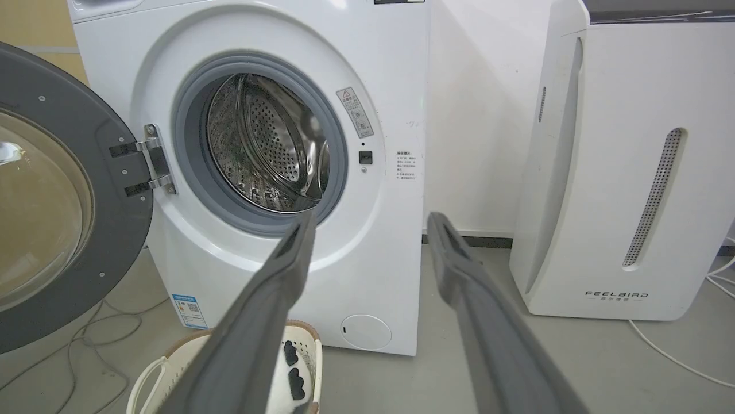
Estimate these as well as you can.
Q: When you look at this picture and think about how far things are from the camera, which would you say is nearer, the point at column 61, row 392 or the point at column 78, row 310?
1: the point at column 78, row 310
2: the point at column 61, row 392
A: 1
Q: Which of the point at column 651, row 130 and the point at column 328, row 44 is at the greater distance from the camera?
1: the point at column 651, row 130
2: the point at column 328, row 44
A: 1
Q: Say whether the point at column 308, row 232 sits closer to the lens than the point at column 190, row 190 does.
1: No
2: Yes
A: 2
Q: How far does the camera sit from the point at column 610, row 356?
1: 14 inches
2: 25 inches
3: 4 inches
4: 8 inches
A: 2
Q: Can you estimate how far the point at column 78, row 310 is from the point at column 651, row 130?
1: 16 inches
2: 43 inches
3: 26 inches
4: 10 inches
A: 2
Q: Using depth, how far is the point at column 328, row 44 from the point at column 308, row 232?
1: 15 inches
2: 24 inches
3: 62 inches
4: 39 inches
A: 1
